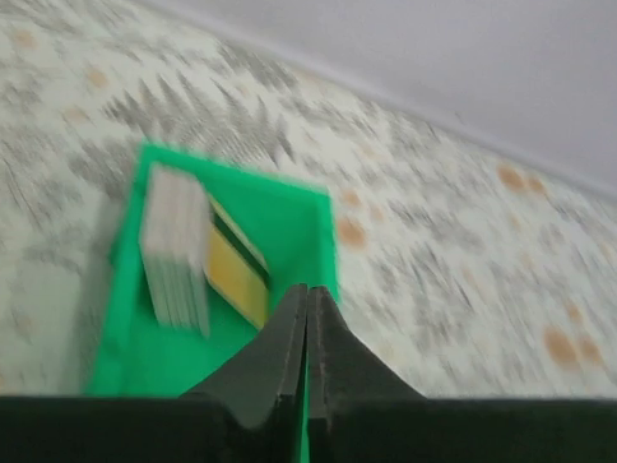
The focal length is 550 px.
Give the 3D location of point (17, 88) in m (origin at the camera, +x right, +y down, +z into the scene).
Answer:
(-0.201, -0.099, 0.379)

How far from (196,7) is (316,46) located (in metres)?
0.12

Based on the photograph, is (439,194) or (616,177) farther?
(616,177)

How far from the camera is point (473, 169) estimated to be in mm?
585

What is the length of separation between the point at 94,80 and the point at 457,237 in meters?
0.34

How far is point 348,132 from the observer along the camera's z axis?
521mm

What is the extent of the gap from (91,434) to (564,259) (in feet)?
2.00

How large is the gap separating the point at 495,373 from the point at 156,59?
1.242 feet

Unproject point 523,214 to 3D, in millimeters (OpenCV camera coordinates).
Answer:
(230, -18, 582)

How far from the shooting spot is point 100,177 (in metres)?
0.37

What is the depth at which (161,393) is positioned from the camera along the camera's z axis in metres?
0.31

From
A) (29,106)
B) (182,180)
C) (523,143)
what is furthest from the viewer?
(523,143)

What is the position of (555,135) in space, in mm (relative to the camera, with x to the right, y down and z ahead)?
(290, -113, 637)

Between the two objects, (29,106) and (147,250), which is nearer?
(147,250)

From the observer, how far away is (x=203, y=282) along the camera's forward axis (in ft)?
0.97

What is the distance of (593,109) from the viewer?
60.0 cm

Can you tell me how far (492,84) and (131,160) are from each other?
1.270 feet

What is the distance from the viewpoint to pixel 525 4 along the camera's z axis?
496mm

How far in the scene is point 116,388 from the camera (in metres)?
0.23

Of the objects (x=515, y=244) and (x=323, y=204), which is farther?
(x=515, y=244)

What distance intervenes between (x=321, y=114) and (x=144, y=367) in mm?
299

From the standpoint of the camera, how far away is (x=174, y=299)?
1.002 ft

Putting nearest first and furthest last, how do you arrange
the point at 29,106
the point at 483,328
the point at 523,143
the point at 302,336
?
the point at 302,336, the point at 29,106, the point at 483,328, the point at 523,143
